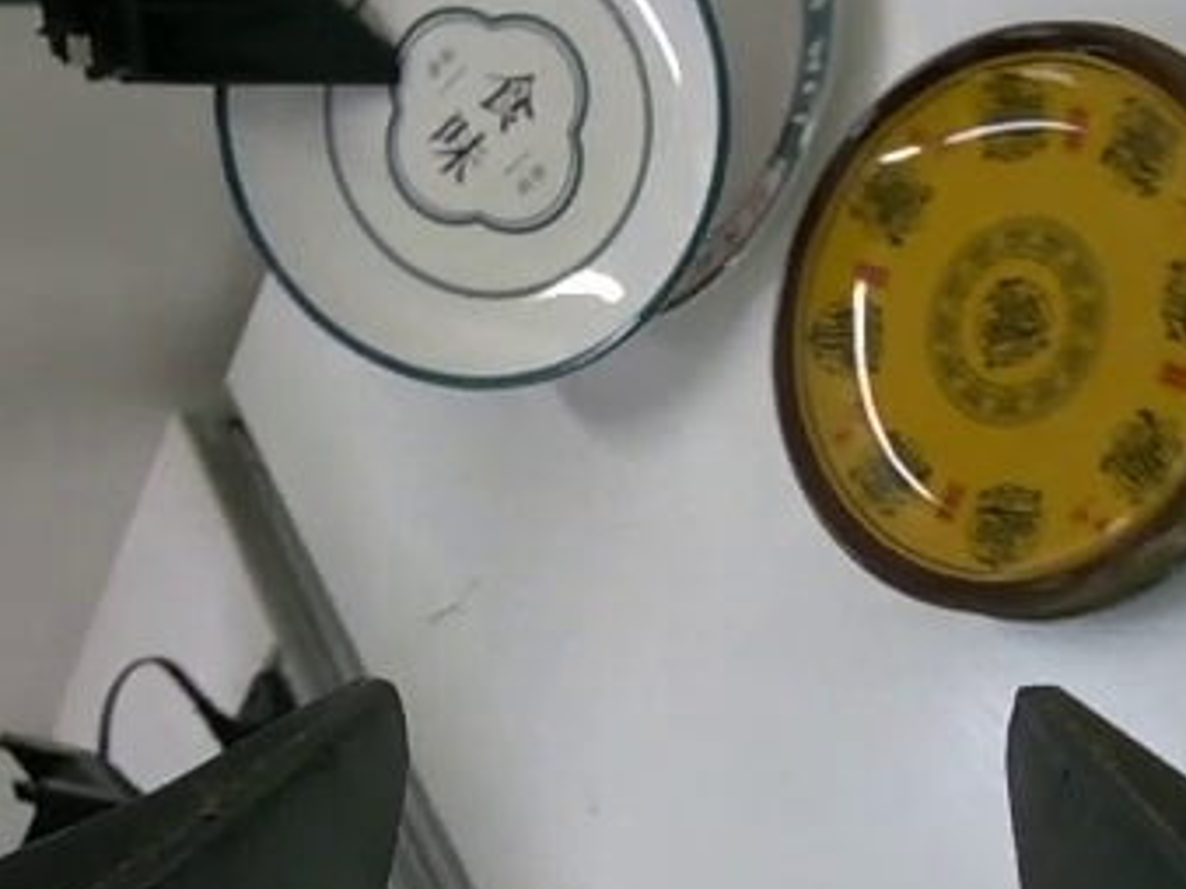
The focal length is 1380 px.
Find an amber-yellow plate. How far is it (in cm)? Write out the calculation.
Pixel: (1047, 281)
Opposite edges: (1042, 26), (1042, 617)
Size in the image = 617 - 26 = 591 px
True size ≈ 15.1 cm
Distance = focal length · true size / size in the image = 1380 · 15.1 / 591 = 35.3 cm
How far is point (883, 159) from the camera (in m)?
0.387
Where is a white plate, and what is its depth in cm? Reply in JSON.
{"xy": [495, 215], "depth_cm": 46.7}
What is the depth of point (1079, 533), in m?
0.344
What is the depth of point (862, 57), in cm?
43.7
